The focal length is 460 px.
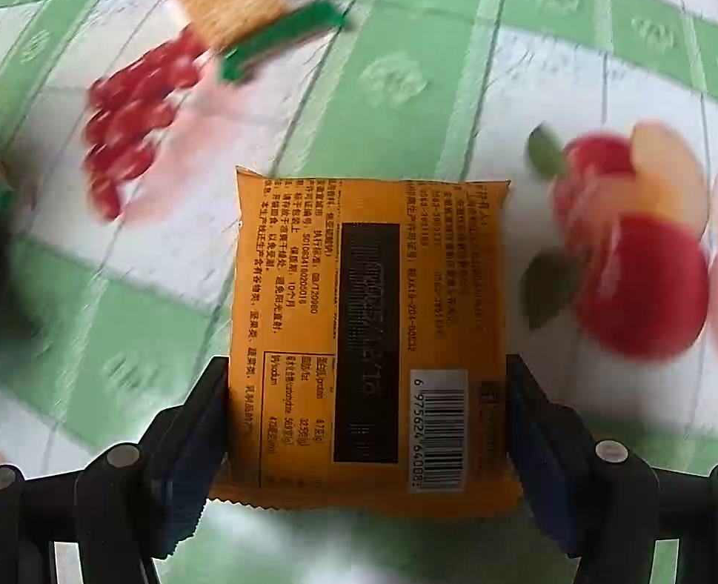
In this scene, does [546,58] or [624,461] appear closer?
[624,461]

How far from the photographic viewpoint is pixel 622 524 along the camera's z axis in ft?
0.187

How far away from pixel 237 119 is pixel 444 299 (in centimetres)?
9.5

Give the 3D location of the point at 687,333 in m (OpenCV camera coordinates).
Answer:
(0.102, 0.016, 0.116)

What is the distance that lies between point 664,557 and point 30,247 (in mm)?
245

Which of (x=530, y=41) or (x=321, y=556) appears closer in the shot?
(x=321, y=556)

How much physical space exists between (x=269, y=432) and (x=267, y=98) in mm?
109

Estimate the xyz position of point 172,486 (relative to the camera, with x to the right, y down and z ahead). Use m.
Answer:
(-0.033, 0.035, 0.071)

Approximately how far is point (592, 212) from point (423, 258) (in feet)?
0.204

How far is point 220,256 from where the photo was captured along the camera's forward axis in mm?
134

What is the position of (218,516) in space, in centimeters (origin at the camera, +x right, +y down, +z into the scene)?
(-4.0, 6.6, 11.7)

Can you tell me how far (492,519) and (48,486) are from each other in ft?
0.352

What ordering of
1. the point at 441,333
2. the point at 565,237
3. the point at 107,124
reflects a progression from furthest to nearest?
1. the point at 107,124
2. the point at 565,237
3. the point at 441,333

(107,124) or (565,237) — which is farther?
(107,124)

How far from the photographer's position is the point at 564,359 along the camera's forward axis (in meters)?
0.118

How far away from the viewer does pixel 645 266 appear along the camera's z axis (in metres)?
0.121

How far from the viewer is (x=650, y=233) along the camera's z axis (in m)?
0.123

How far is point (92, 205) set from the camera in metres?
0.141

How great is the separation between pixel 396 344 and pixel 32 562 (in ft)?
0.292

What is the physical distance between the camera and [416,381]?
0.100m

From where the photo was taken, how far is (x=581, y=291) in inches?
4.79

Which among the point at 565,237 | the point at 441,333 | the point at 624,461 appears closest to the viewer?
the point at 624,461

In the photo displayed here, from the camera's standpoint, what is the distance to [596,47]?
140 mm
